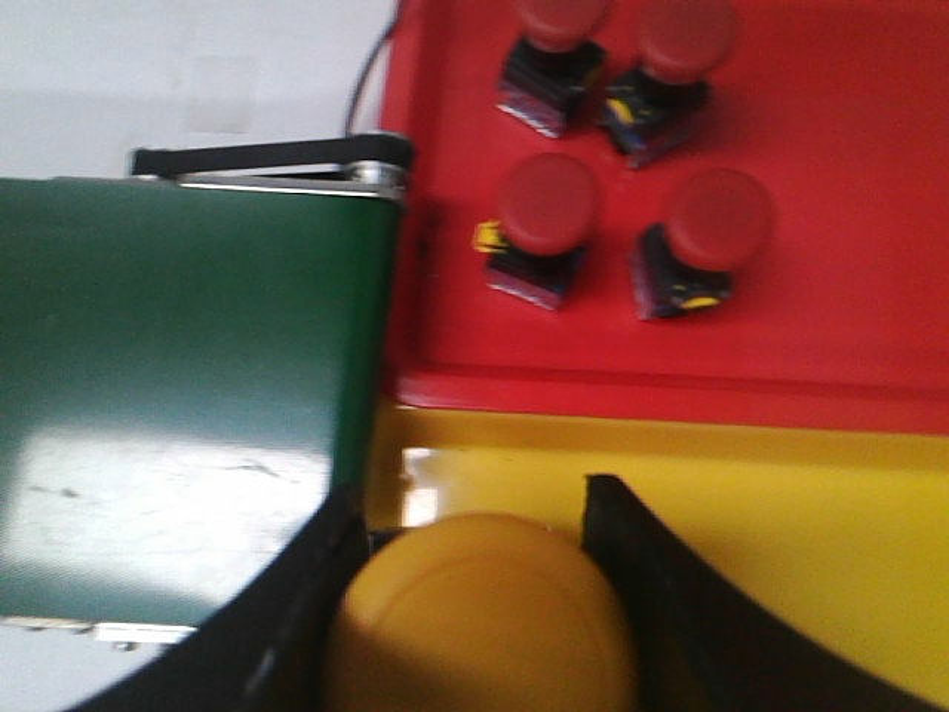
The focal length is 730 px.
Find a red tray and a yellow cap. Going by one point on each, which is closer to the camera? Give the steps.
Red tray: pixel (832, 97), depth: about 34.7 cm
Yellow cap: pixel (482, 614), depth: about 8.7 cm
Compare the depths: 8.7 < 34.7
Closer: yellow cap
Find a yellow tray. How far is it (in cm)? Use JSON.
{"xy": [825, 522], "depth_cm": 30.2}
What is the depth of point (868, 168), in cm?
33.9
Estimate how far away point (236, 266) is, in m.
0.26
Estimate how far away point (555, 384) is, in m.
0.28
